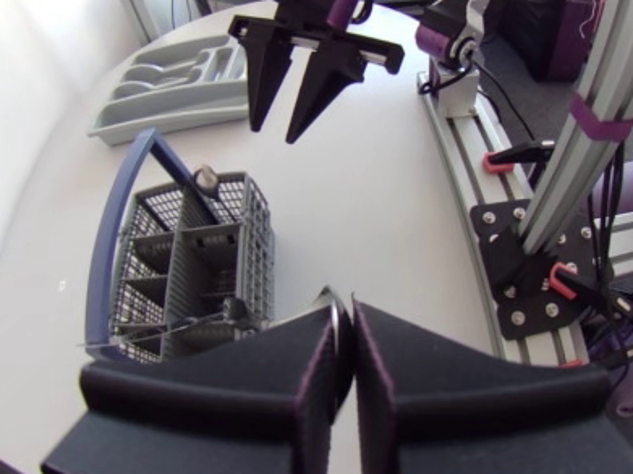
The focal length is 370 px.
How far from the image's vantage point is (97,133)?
1.959 feet

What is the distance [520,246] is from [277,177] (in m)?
0.342

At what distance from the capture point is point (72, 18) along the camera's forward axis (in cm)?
78.8

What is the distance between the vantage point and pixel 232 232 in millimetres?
370

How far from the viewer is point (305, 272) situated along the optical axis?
0.438m

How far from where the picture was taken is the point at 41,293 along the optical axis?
500 mm

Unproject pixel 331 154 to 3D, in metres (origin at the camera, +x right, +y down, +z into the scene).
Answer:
(0.021, -0.120, 0.527)

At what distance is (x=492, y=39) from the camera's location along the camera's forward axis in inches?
68.85

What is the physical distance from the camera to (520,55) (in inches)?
64.78

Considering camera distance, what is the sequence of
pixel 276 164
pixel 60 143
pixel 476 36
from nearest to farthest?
pixel 476 36 < pixel 276 164 < pixel 60 143

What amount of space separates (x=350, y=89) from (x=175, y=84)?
0.368 meters

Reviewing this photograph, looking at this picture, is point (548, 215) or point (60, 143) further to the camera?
point (60, 143)

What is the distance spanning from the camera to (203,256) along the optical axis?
0.393 meters

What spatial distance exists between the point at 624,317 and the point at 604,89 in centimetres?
25.9

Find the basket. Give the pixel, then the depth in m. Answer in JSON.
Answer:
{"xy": [183, 259], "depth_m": 0.359}

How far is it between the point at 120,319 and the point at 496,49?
2.149 m

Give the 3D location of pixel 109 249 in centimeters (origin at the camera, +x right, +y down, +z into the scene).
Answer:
(-14.8, 1.1, 23.2)

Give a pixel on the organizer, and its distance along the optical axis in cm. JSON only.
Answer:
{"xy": [174, 81], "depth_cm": 68.4}

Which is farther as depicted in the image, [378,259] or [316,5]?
[378,259]
